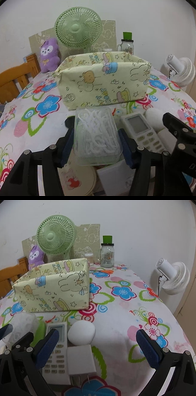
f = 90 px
Operator: Please estimate how far the white remote control at <143, 132> lies from the point at <74, 27>.
Robot: 425 mm.
Operator: Pick the farther one: the yellow cartoon-print storage box at <104, 80> or the white remote control at <143, 132>.
Robot: The yellow cartoon-print storage box.
Operator: What's the length of the vector from the point at <145, 146> to the yellow cartoon-print storage box at <104, 80>?
Robot: 135 mm.
Operator: Let me know the depth of the point at <118, 141>.
Robot: 103 mm.
Operator: Would you say the point at <39, 78> lies more than 200 mm from where the camera is? Reply YES or NO.
Robot: YES.
Operator: What's the depth to the floral worktop at <24, 120>?
Robot: 192 mm.
Operator: Of the point at <139, 60> and the point at <74, 27>, which one is farther from the camera?
Robot: The point at <74, 27>.
